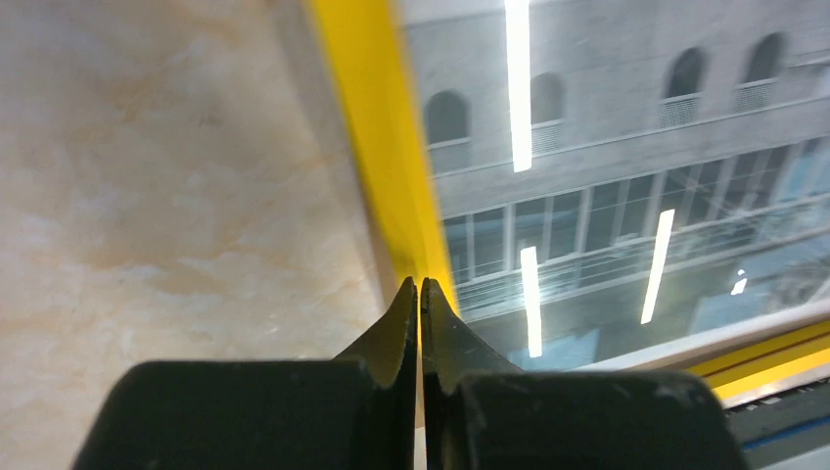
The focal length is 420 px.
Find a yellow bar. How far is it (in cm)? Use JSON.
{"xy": [355, 24], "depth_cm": 12.6}
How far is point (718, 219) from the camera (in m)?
0.210
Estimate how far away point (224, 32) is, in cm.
12.6
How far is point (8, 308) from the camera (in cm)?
15.8
